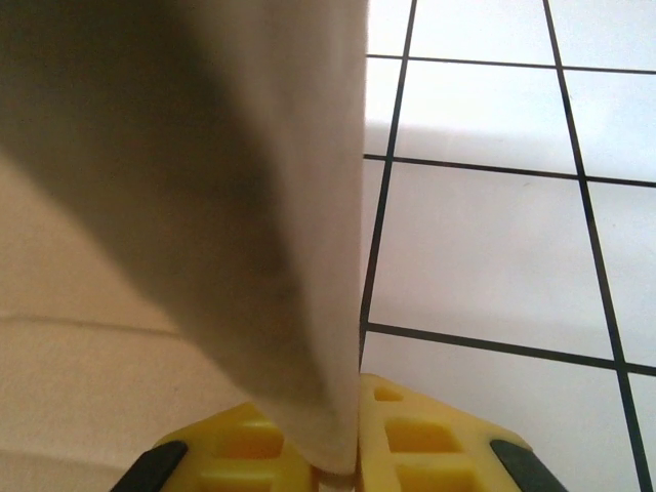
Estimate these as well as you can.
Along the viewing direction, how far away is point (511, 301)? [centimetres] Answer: 17.1 centimetres
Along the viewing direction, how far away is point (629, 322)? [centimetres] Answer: 16.3 centimetres
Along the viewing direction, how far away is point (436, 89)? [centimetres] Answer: 25.5 centimetres
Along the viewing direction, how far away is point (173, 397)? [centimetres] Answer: 15.5 centimetres
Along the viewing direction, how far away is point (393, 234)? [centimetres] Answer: 19.4 centimetres
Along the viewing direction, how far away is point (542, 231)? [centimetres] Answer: 19.1 centimetres
